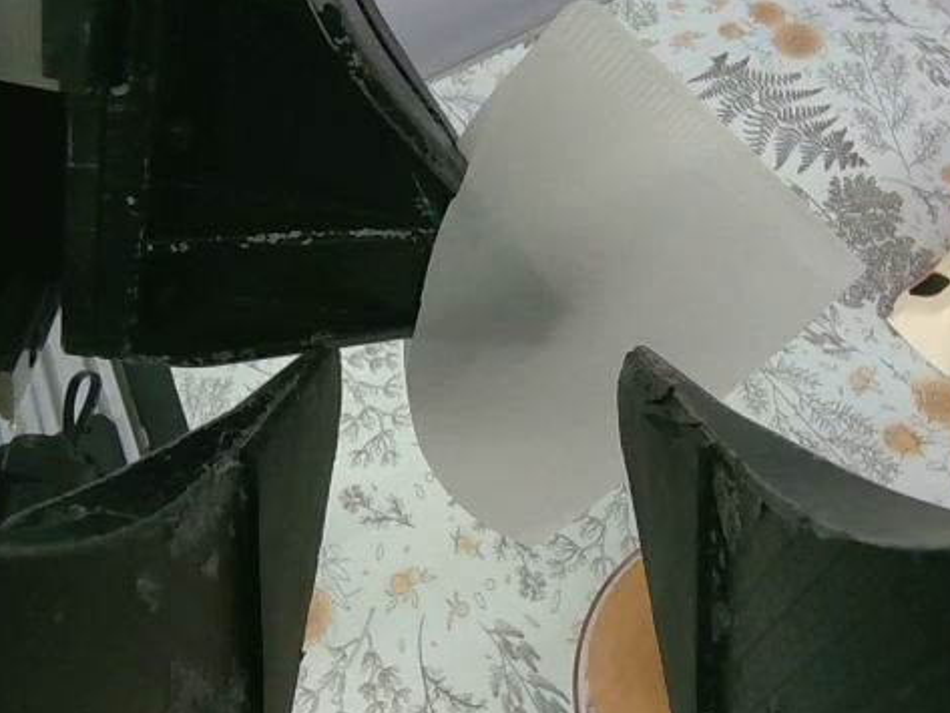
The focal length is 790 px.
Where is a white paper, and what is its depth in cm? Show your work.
Location: (615, 221)
Edge pixels: (418, 437), (726, 129)
Apparent size = √((726 - 418)² + (437 - 129)²) = 436 px
True size ≈ 8.7 cm
Depth = focal length · true size / apparent size = 790 · 8.7 / 436 = 15.8 cm
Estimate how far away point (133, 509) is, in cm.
7.8
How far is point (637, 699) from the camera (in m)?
0.326
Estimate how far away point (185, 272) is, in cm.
12.2
